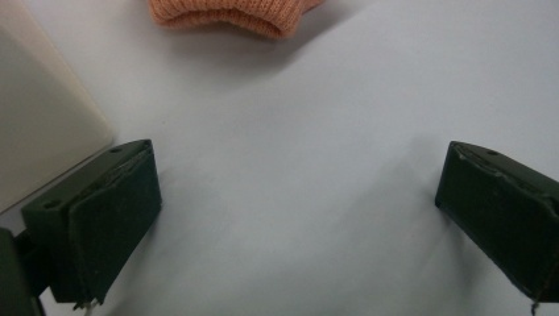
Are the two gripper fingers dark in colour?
Yes, they are.
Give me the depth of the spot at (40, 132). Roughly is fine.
~81 mm
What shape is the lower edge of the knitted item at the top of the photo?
Rounded and slightly wavy
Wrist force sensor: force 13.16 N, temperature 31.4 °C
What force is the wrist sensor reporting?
13.16 N
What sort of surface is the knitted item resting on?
It is resting on a smooth, plain, pale grey or white surface.
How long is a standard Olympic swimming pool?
A standard Olympic swimming pool is 50 metres long.
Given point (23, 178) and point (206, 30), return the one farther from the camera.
point (206, 30)
